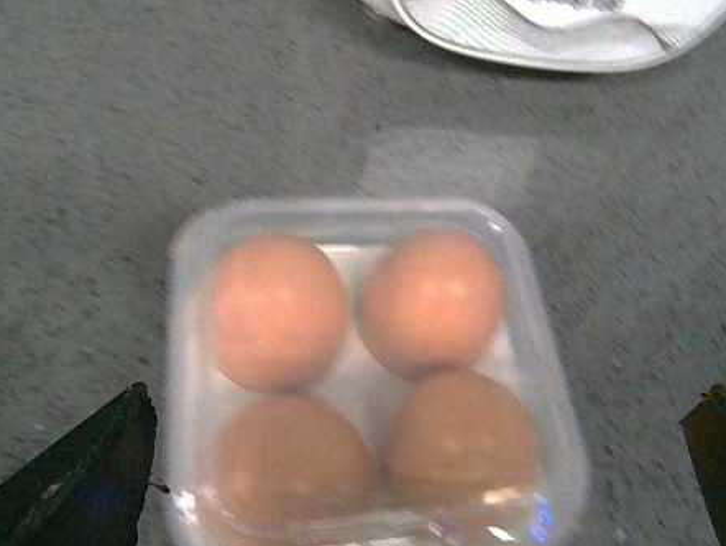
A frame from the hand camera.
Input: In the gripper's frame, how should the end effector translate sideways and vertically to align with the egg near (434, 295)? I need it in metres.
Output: right by 0.010 m, down by 0.022 m
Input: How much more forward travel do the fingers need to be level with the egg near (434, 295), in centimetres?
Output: ~6.9 cm
